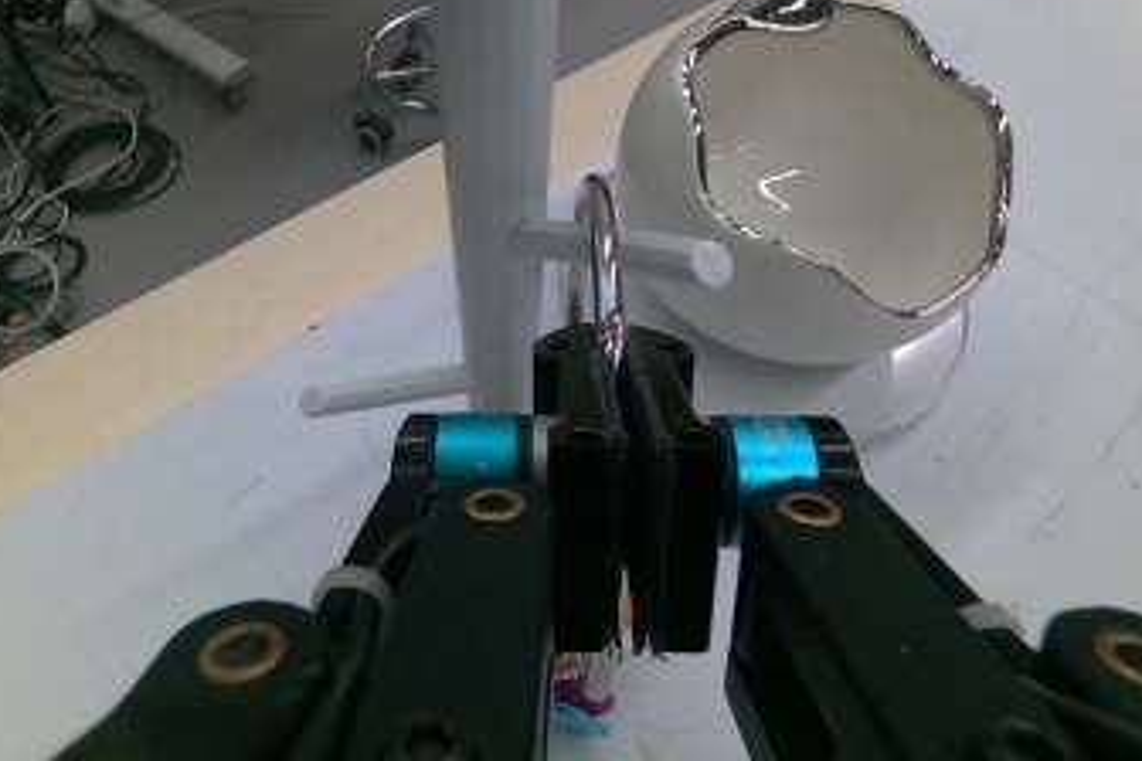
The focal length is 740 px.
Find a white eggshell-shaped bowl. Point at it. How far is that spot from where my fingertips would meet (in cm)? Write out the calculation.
Where the fingertips would meet: pixel (596, 402), depth ≈ 11.4 cm
White eggshell-shaped bowl: pixel (817, 151), depth ≈ 29.1 cm
Forward = object depth - fingertip depth = 29.1 - 11.4 = 17.7 cm
Right of the fingertips ≈ 10.3 cm
Down from the fingertips ≈ -8.8 cm
Total distance = √(forward² + right² + down²) = √(17.7² + 10.3² + (-8.8)²) = 22.3 cm
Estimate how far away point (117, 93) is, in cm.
141.5
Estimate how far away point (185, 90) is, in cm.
143.7
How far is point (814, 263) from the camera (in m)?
0.208
